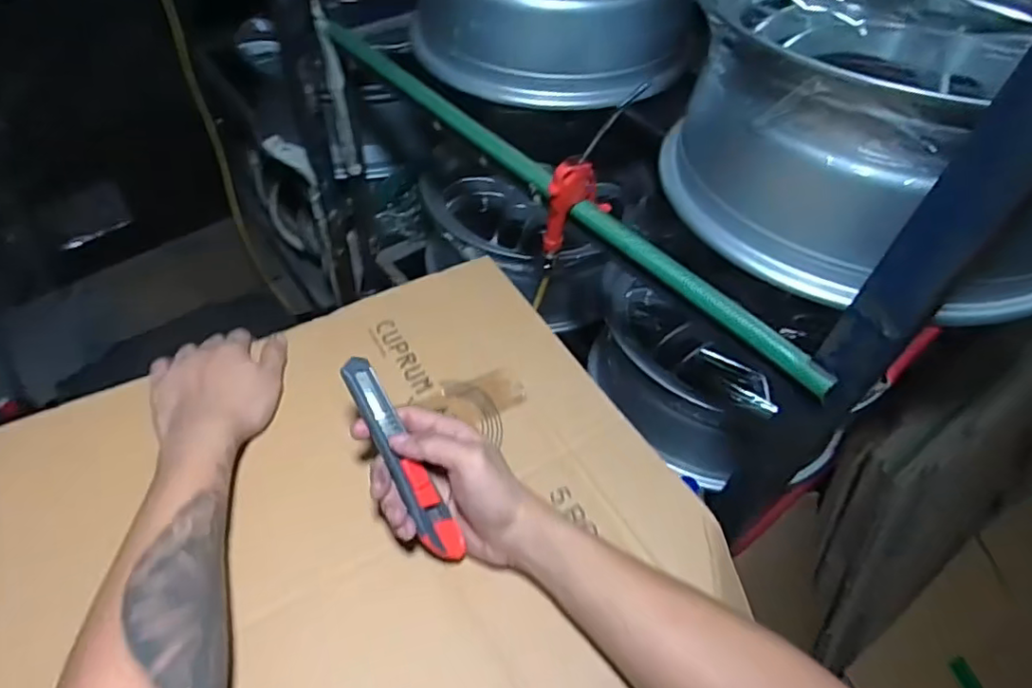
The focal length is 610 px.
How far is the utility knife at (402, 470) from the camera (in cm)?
44.9
